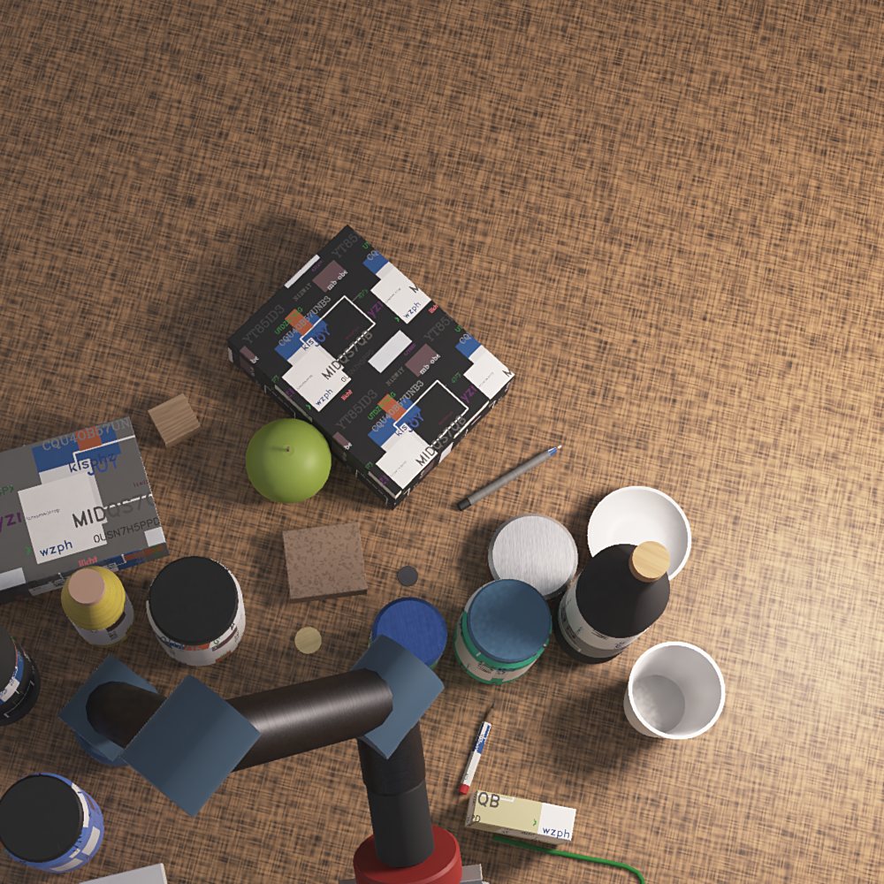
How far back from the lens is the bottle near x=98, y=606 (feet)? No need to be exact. 5 feet
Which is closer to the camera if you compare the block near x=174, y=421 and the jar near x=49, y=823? the jar
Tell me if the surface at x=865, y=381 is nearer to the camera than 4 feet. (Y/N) N
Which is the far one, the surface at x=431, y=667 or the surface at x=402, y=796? the surface at x=431, y=667
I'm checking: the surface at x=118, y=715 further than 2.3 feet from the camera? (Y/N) Y
